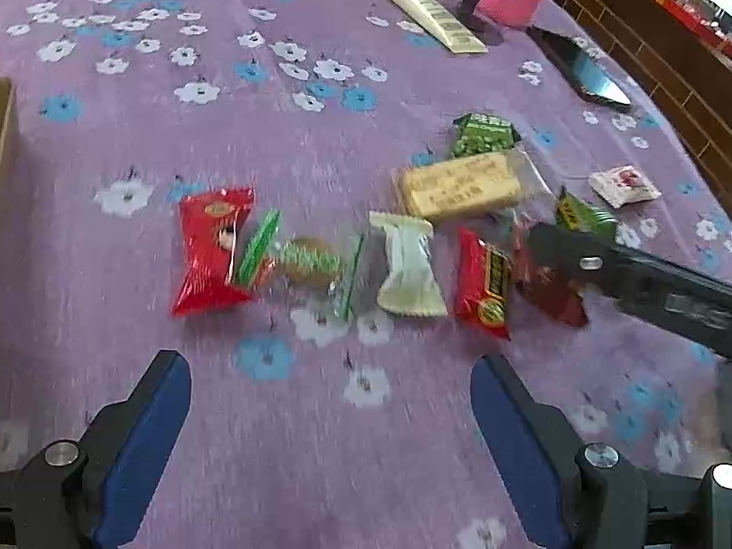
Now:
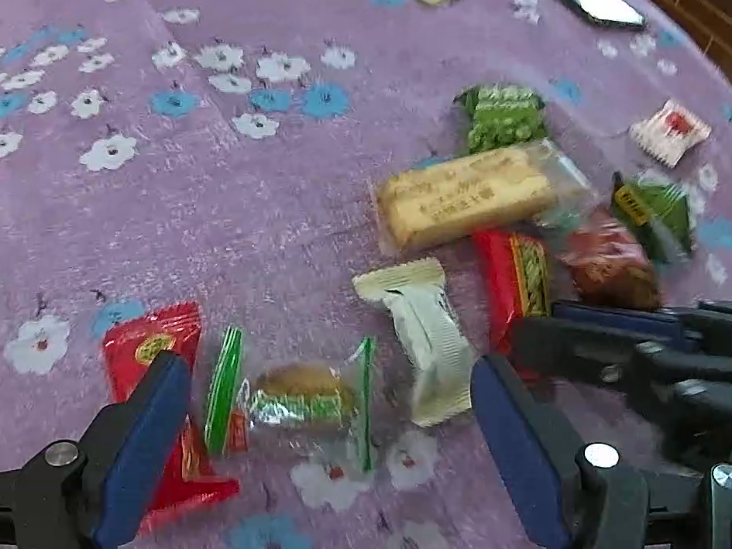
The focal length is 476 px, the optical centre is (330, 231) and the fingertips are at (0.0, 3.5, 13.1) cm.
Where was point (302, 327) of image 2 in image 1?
[316, 227]
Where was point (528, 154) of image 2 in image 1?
[508, 159]
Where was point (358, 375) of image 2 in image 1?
[350, 254]
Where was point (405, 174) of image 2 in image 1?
[417, 168]
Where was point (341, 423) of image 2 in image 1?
[334, 279]
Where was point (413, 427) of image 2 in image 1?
[380, 308]
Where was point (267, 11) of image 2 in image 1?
[328, 27]
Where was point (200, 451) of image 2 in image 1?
[235, 278]
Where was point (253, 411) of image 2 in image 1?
[280, 257]
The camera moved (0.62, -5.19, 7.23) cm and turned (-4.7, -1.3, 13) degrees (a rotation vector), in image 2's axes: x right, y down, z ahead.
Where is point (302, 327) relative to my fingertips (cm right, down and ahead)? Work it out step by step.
Match in image 1: (316, 227)
Lens distortion: small
Without the rotation = (316, 227) rotated by (4.7, 1.3, -13) degrees = (322, 190)
Shift in y = 190 − 327 = -137 px
Pixels from centre = 190 − 231 = -41 px
Depth = (focal length × move down − pixels from centre × move ahead) ÷ shift = (476 × (-5.19) − (-41) × 7.23) ÷ (-137) = (-2470.44 − (-296.43)) ÷ (-137) = -2174.01 ÷ (-137) = 15.9 cm
Right of the camera = (x − centre x) × depth ÷ focal length = (302 − 330) × 15.9 ÷ 476 = -0.9 cm
Down from the camera = (y − centre y) × depth ÷ focal length = (327 − 231) × 15.9 ÷ 476 = 3.2 cm
From the fingertips = (right, down, depth) − fingertips = (-0.9, 3.2, 15.9) − (0.0, 3.5, 13.1) = (-0.9, -0.3, 2.8) cm
Would closing now pinch that exact spot? no
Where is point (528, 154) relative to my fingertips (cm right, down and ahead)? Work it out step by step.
Match in image 1: (508, 159)
Lens distortion: large, but it has little effect on this depth
Without the rotation = (508, 159) rotated by (4.7, 1.3, -13) degrees = (498, 77)
Shift in y = 77 − 154 = -77 px
Pixels from centre = 77 − 231 = -154 px
Depth = (focal length × move down − pixels from centre × move ahead) ÷ shift = (476 × (-5.19) − (-154) × 7.23) ÷ (-77) = (-2470.44 − (-1113.42)) ÷ (-77) = -1357.02 ÷ (-77) = 17.6 cm
Right of the camera ≈ 7.9 cm
Down from the camera ≈ -3.1 cm
From the fingertips = (right, down, depth) − fingertips = (7.9, -3.1, 17.6) − (0.0, 3.5, 13.1) = (7.9, -6.6, 4.5) cm
Would closing now pinch that exact spot? no
